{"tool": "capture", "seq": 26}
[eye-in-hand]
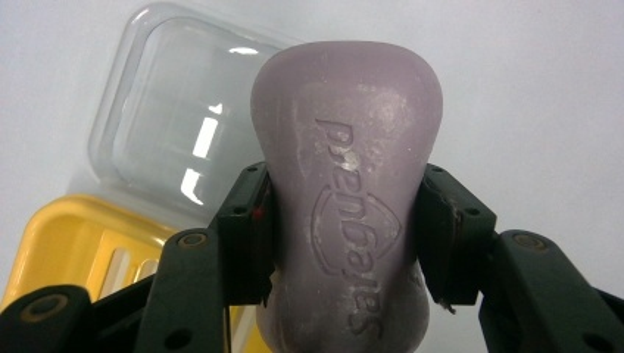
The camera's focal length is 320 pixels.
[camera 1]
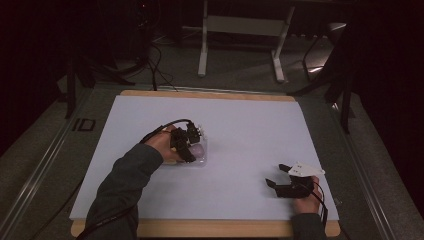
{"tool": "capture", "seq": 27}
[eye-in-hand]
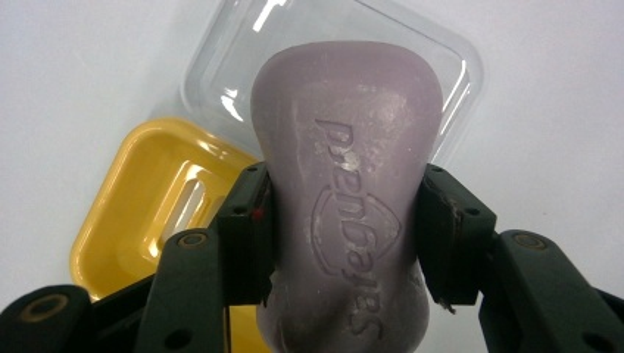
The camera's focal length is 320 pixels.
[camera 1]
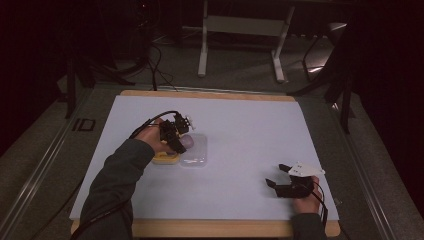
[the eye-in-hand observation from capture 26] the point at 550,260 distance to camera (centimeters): 6.1
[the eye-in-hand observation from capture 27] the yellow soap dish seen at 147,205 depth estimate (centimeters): 16.3
